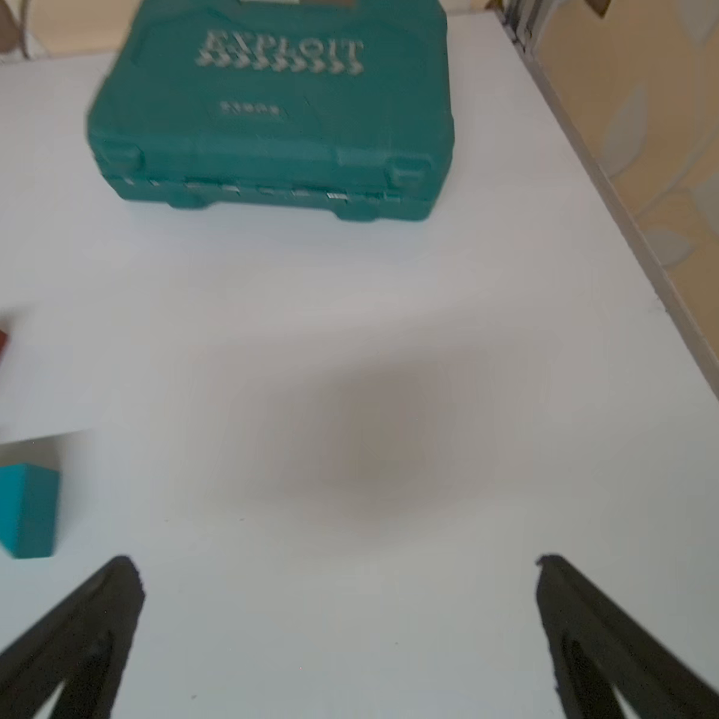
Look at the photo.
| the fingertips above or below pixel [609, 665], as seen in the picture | above |
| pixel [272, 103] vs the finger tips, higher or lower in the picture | higher |
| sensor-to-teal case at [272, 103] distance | 0.282 metres |
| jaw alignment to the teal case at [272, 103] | 0.044 metres left; 0.108 metres up |
